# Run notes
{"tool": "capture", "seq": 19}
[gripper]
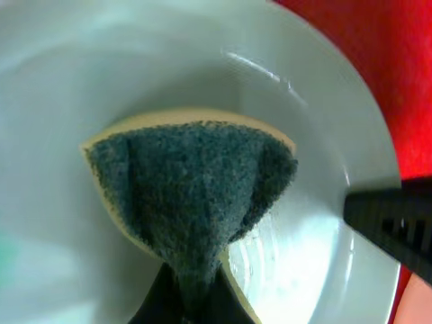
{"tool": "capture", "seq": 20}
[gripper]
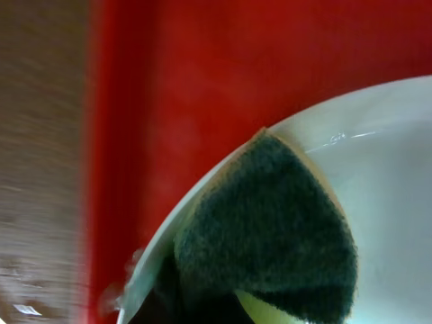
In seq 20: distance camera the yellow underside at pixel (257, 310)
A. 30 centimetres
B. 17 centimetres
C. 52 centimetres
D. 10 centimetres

D

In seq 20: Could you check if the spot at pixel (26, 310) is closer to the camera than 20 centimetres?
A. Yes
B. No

A

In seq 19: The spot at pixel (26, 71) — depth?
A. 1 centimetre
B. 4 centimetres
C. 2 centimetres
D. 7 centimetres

D

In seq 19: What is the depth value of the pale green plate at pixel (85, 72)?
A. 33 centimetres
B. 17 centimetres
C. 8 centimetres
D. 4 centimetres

C

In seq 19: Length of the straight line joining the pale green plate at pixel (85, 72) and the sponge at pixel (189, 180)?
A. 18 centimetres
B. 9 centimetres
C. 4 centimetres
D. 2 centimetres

C

